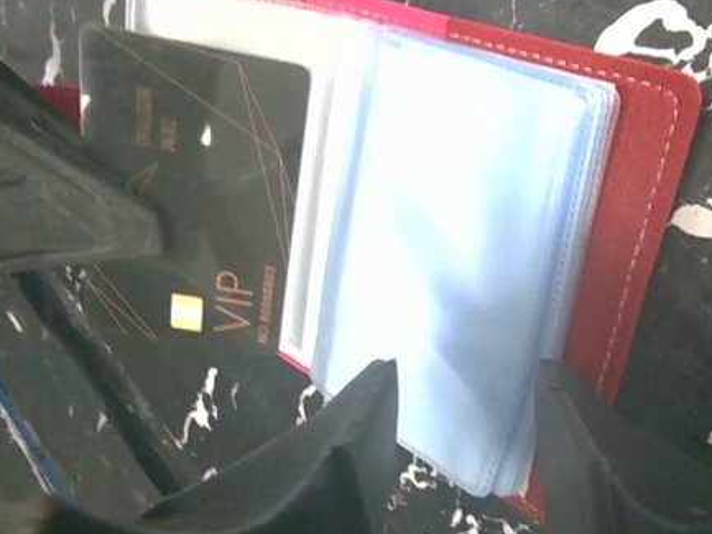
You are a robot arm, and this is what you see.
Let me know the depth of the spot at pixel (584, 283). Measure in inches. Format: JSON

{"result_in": 5.6}

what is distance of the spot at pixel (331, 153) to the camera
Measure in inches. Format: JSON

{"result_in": 7.1}

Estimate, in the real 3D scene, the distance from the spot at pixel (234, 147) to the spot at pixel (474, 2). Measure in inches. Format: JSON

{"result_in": 2.9}

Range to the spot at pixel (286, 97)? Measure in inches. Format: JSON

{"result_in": 7.2}

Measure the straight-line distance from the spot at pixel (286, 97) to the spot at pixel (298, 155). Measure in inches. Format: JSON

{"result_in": 0.6}

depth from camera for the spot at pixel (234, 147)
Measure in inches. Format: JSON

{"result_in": 7.5}

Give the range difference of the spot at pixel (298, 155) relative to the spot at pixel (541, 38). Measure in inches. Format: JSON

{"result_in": 1.7}

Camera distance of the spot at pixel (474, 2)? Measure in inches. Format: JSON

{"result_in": 6.1}

